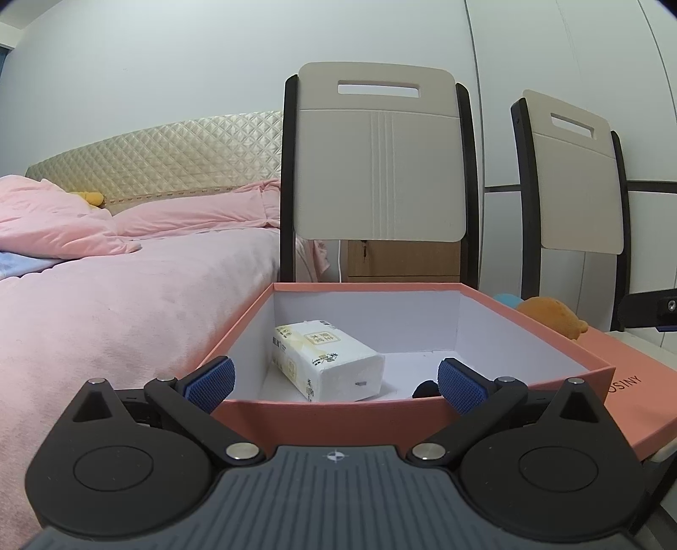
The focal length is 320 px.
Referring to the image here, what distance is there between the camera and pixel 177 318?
0.232 meters

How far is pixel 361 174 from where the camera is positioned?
0.505 m

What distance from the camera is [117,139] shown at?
3.762 ft

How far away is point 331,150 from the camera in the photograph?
1.642ft

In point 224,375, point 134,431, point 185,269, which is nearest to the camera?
point 134,431

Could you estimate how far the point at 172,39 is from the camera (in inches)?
44.69

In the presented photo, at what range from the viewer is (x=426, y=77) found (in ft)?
1.583

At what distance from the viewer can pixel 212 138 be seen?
117.9cm

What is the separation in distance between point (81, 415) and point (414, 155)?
54.5 centimetres

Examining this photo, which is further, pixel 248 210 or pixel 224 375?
pixel 248 210

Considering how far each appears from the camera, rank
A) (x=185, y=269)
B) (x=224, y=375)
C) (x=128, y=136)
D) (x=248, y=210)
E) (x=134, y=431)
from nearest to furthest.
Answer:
1. (x=134, y=431)
2. (x=224, y=375)
3. (x=185, y=269)
4. (x=248, y=210)
5. (x=128, y=136)

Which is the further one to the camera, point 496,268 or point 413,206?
point 496,268

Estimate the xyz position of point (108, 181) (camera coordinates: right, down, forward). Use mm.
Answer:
(-1082, -485, 1165)

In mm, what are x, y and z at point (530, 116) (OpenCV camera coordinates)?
(385, -331, 479)

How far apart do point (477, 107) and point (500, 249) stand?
0.705 meters

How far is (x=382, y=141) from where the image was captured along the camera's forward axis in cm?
49.8

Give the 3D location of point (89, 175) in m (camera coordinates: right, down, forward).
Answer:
(-1.232, -0.537, 1.156)

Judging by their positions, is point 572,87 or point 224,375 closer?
point 224,375

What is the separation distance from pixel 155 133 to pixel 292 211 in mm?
1136

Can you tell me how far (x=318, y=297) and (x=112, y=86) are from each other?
1.766 m

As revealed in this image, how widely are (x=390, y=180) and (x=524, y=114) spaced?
319 mm

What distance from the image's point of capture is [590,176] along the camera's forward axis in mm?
492

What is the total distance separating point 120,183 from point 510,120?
173.4cm
